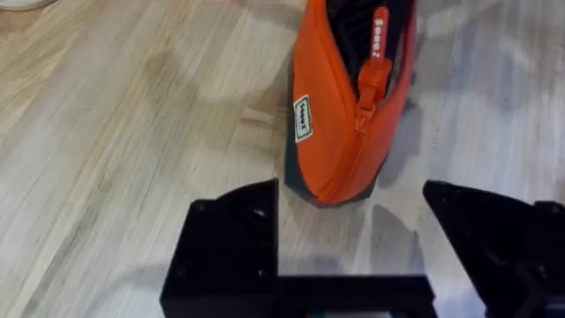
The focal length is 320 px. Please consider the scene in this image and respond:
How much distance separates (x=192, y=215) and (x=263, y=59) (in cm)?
22.1

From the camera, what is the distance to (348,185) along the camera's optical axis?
0.776 feet

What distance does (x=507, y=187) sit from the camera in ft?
0.999

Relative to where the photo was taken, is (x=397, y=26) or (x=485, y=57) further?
(x=485, y=57)

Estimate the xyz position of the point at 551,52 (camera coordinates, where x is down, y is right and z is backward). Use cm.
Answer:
(-12.4, 30.6, -36.3)

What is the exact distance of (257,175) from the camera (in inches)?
11.30

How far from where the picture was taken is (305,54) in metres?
0.256

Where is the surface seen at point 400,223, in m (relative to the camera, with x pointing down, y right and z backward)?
(0.054, 0.107, -0.285)

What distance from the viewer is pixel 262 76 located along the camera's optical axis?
32.1cm

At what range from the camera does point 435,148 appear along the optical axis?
12.27 inches

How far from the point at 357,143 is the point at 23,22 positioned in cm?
34.4

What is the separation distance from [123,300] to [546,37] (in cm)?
51.0

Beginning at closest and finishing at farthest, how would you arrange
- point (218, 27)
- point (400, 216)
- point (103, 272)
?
1. point (103, 272)
2. point (400, 216)
3. point (218, 27)

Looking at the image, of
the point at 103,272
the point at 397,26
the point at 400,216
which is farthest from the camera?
the point at 400,216

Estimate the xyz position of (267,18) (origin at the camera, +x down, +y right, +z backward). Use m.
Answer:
(-0.154, -0.013, -0.344)

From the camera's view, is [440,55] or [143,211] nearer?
[143,211]

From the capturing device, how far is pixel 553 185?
0.309m

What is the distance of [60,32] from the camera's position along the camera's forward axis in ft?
1.038

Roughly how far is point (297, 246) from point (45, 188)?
0.707ft

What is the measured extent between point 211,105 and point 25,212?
0.577ft

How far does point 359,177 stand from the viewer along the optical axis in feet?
0.779

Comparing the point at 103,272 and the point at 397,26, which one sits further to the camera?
the point at 103,272

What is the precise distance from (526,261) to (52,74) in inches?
14.95
